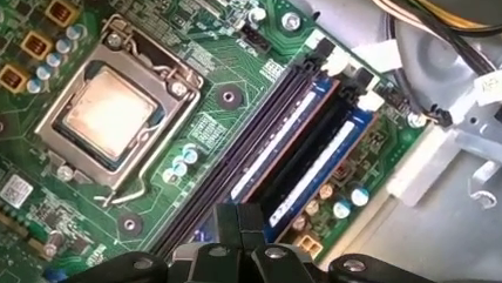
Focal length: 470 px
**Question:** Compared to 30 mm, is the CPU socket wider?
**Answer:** yes

